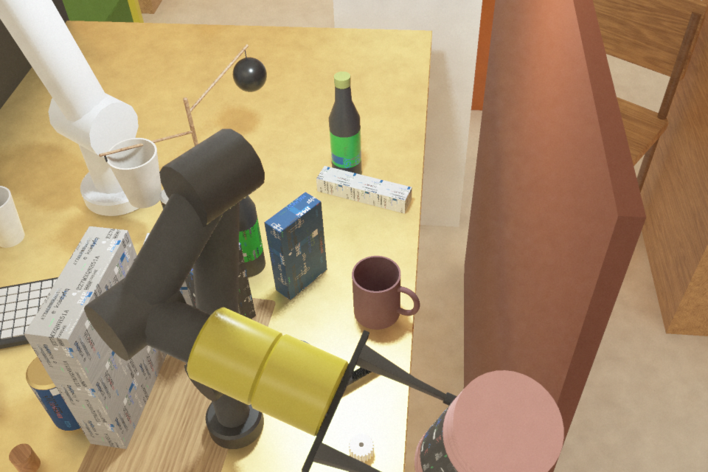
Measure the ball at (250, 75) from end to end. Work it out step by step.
Physical size ≈ 6.4 cm
Edges: (237, 62), (262, 87)
Size in the image = √((262 − 237)² + (87 − 62)²) = 35 px
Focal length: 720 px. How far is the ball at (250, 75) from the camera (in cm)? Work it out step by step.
Distance = focal length × physical size ÷ size in the image = 720 × 6.4 ÷ 35 = 131.7 cm
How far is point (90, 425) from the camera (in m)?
1.008
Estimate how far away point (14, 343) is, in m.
1.173
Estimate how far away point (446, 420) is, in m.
0.512
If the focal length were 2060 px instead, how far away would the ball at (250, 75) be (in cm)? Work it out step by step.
Distance = focal length × physical size ÷ size in the image = 2060 × 6.4 ÷ 35 = 376.7 cm
